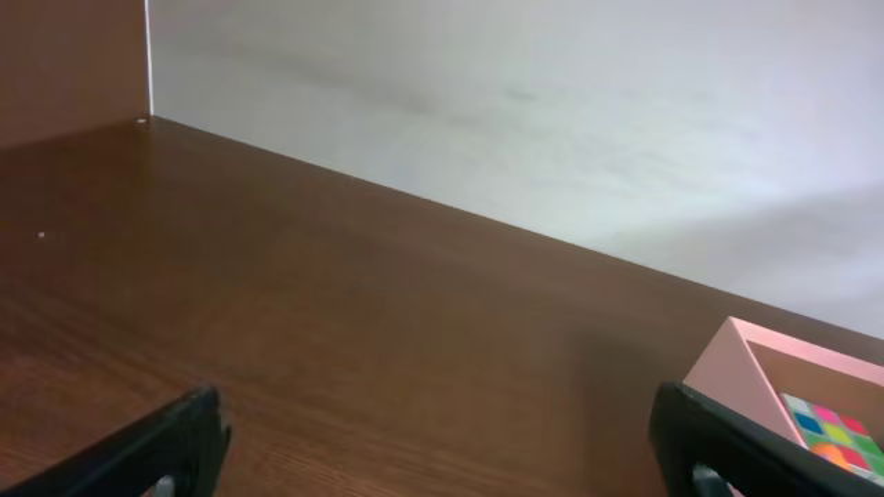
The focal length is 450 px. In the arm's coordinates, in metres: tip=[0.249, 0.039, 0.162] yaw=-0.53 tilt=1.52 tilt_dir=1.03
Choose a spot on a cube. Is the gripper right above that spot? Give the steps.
Cube: pixel (832, 432)
Spot straight below the gripper: below the image
Gap right in the image ≈ 0.305 m
Gap up in the image ≈ 0.142 m
Image right, in the arm's axes = (cos(yaw), sin(yaw)) = (cos(-0.53), sin(-0.53)) = (0.863, -0.506)
Image up, in the arm's axes = (-sin(yaw), cos(yaw)) = (0.506, 0.863)
Move = gap right * image right + gap up * image up = 0.305 * (0.863, -0.506) + 0.142 * (0.506, 0.863) = (0.335, -0.032) m
New position = tip + move = (0.249, 0.039) + (0.335, -0.032) = (0.584, 0.007) m
Length of the move = sqrt(0.335^2 + (-0.032)^2) = 0.337 m
Lined up (within 0.02 m)? 0.337 >= 0.02, so no
